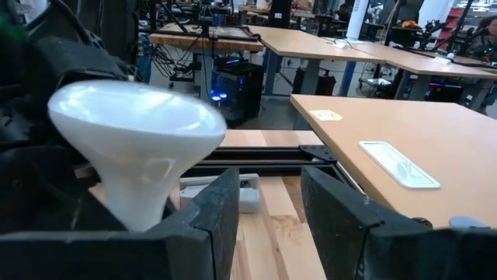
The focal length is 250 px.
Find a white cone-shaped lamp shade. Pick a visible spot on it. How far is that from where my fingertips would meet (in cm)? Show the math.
Where the fingertips would meet: pixel (272, 183), depth ≈ 10.9 cm
White cone-shaped lamp shade: pixel (142, 129), depth ≈ 10.9 cm
Ahead = object depth − fingertip depth = 10.9 − 10.9 = 0.0 cm
Right of the fingertips ≈ -5.6 cm
Down from the fingertips ≈ -2.3 cm
Straight-line distance = √(ahead² + right² + down²) = √(0.0² + (-5.6)² + (-2.3)²) = 6.1 cm
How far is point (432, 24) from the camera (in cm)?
274.8
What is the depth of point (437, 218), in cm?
40.8
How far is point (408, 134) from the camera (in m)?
0.699
